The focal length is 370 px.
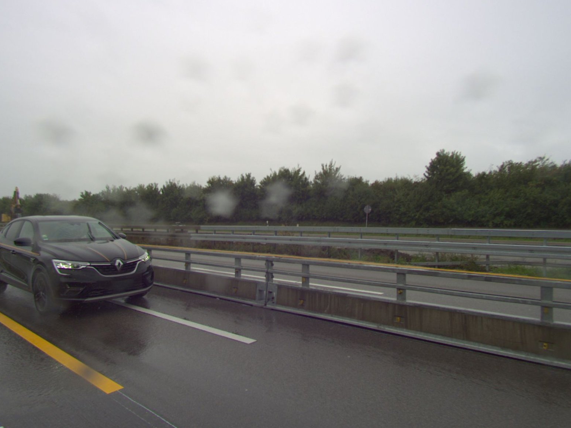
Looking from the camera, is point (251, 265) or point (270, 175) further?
point (270, 175)

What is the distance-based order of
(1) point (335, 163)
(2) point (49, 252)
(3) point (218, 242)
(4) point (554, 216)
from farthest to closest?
1. (1) point (335, 163)
2. (4) point (554, 216)
3. (3) point (218, 242)
4. (2) point (49, 252)

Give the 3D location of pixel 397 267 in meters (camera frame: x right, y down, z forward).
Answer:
(3.18, 1.49, 10.83)

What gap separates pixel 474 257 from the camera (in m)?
11.2

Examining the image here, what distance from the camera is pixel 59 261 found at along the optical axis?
596 cm

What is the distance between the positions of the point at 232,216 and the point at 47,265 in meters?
46.8

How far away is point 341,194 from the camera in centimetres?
4427

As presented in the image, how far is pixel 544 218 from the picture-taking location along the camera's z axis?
31.9 meters

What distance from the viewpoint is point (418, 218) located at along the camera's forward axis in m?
37.1

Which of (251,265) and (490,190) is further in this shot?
(490,190)

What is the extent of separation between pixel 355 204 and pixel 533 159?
16.1m

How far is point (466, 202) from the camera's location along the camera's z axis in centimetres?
3521

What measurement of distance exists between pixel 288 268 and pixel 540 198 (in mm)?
28908

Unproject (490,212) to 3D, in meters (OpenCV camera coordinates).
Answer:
(17.67, -0.09, 33.40)

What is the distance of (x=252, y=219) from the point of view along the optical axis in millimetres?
50929

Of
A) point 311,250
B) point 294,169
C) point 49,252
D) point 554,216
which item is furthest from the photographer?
point 294,169

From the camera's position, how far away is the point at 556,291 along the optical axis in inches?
387

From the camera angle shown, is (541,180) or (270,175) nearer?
(541,180)

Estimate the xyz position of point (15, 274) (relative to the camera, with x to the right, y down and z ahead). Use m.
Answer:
(-4.81, 1.04, 6.21)

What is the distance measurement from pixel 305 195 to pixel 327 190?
12.1 ft

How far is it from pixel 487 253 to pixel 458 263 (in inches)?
35.8

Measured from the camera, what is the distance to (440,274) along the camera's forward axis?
31.3 feet

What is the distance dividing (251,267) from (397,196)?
30545mm
